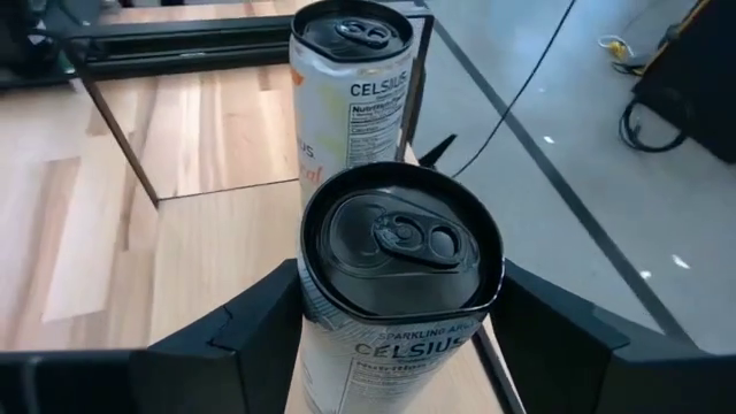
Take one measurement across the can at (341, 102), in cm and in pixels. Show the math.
Physical size ≈ 5.2 cm
Edges: (294, 102), (404, 102)
Size in pixels = 404 − 294 = 110 px
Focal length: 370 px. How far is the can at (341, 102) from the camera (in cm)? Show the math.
Depth = focal length × physical size ÷ size in pixels = 370 × 5.2 ÷ 110 = 17.5 cm
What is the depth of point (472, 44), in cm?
228.6
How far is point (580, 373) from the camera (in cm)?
6.7
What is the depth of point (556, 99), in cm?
196.1
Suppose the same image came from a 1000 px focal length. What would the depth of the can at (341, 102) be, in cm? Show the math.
Depth = focal length × physical size ÷ size in pixels = 1000 × 5.2 ÷ 110 = 47.3 cm
